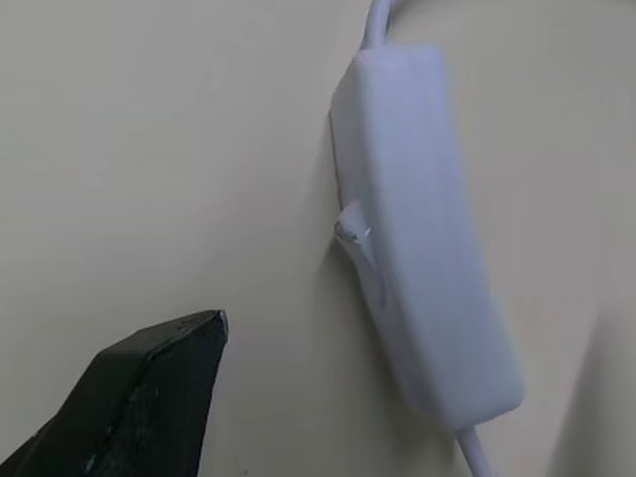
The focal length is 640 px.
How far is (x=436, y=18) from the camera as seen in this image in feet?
0.398

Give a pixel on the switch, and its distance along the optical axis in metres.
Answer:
(416, 262), 0.090 metres

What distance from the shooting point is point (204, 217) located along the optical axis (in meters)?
0.111

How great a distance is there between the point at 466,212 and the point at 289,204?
1.33 inches

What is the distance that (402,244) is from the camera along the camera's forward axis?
0.297 ft

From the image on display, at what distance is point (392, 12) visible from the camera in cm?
11.9

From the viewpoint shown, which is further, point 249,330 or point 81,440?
point 249,330

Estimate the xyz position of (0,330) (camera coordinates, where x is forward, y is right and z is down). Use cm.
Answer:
(10.4, -5.0, 1.5)

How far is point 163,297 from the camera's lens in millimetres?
108

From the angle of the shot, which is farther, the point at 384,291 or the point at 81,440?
the point at 384,291

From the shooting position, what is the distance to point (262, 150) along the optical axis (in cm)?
11.3

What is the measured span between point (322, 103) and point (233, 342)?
0.045 metres

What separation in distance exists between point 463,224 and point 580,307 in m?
0.047

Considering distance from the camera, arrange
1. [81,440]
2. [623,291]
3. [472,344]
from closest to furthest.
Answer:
[81,440] < [472,344] < [623,291]

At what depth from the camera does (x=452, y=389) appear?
90 mm

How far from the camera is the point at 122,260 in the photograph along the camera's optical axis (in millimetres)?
108

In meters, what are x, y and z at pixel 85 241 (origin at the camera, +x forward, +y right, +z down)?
(0.107, -0.037, 0.001)

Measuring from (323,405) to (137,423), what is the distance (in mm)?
47
